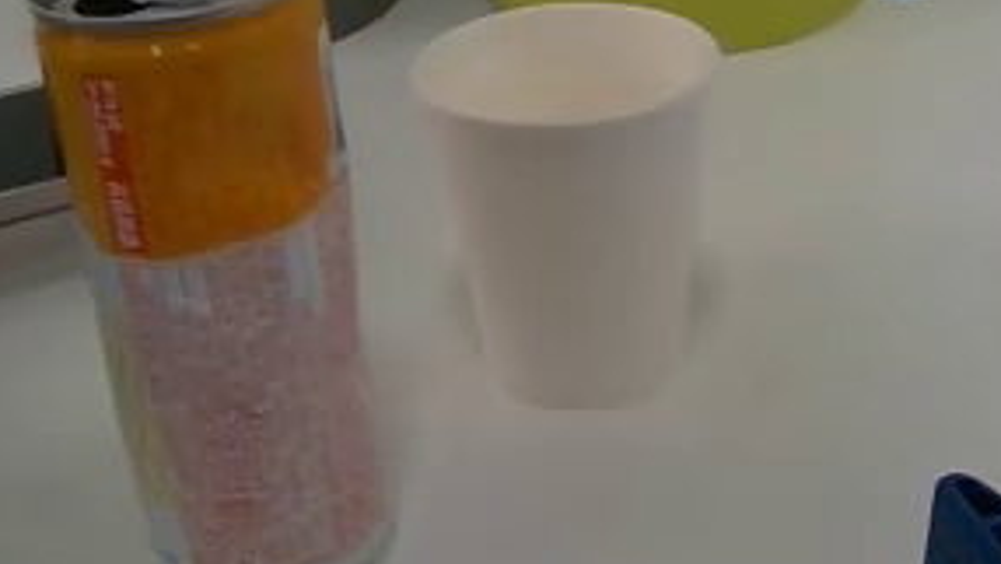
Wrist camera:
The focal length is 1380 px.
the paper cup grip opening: 57 mm.
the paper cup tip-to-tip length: 101 mm.
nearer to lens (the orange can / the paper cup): The orange can.
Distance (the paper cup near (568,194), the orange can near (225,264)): 85 mm.
